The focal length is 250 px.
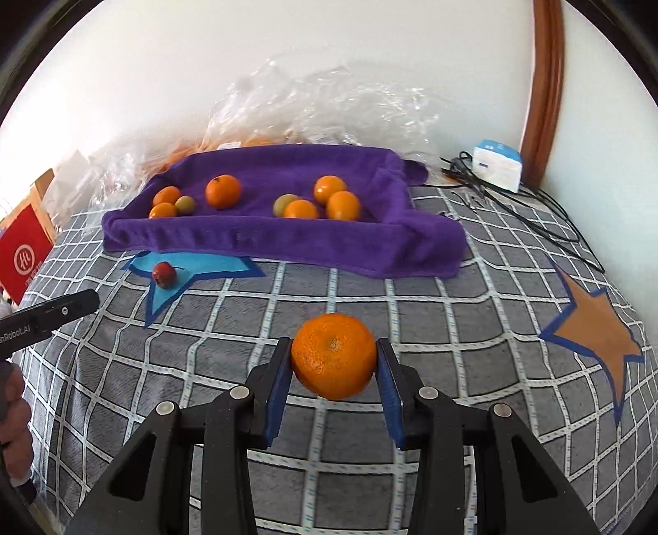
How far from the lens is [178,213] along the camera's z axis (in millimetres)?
251

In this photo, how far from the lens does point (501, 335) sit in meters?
0.144

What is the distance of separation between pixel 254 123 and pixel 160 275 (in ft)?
1.168

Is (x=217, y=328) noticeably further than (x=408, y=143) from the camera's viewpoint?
No

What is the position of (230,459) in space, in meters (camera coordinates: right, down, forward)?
(-0.026, 0.045, 0.048)

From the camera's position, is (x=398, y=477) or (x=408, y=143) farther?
(x=408, y=143)

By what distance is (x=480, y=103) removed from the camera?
37.0 cm

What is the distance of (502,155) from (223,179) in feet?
1.349

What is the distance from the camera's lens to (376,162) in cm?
31.6

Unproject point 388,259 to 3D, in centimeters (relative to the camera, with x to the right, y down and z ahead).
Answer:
(4.1, -1.6, 18.7)

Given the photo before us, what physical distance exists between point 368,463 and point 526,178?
636 millimetres

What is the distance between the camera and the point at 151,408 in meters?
0.115

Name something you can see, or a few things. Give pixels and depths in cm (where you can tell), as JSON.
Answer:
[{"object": "orange mandarin", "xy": [334, 356], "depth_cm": 10.0}, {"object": "apple", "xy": [164, 275], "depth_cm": 18.0}, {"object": "red box", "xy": [23, 255]}, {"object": "white-blue box", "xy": [497, 164], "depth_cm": 32.0}]

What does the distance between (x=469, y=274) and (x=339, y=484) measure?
0.181m

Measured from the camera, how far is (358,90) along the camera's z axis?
0.336 meters

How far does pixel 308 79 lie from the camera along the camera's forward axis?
354 millimetres

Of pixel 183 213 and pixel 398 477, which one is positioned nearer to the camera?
pixel 398 477

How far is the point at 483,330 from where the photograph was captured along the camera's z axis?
0.155m
